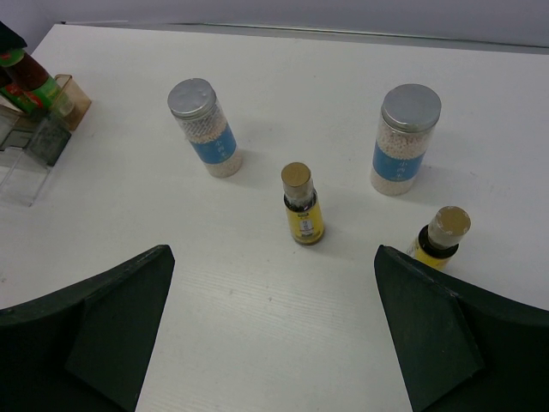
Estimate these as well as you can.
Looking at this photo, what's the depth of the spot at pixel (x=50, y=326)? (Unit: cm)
7.1 cm
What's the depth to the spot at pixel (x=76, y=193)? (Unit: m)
0.559 m
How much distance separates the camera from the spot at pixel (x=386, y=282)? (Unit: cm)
13.2 cm
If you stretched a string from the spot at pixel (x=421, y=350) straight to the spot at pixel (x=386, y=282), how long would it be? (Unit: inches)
1.4 in
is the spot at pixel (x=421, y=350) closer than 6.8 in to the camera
yep
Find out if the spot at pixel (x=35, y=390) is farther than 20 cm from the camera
nope
